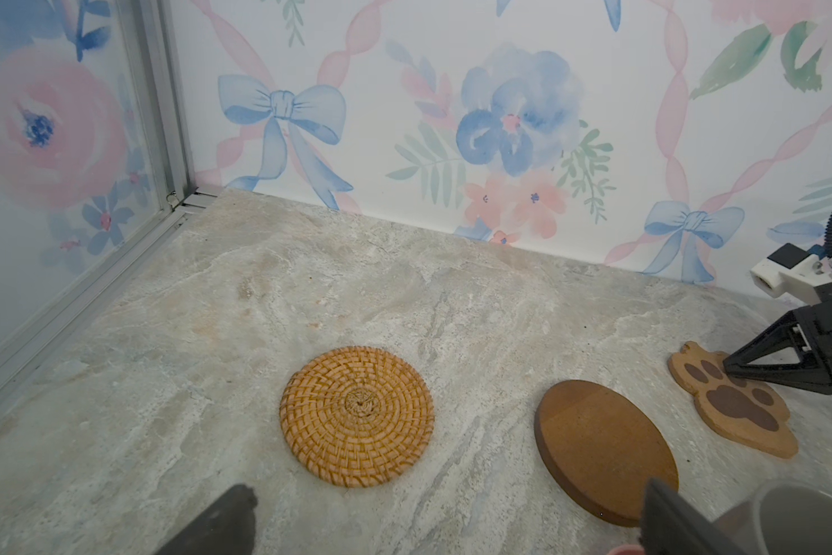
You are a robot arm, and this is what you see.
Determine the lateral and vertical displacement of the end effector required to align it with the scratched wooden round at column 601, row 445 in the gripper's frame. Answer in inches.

right: 4.9, then down: 5.6

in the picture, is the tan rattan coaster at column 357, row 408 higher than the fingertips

yes

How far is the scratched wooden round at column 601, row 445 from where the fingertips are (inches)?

9.3

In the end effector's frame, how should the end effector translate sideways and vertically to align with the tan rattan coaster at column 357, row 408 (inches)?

left: 2.3, then down: 4.2

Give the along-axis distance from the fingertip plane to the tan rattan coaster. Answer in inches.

5.7

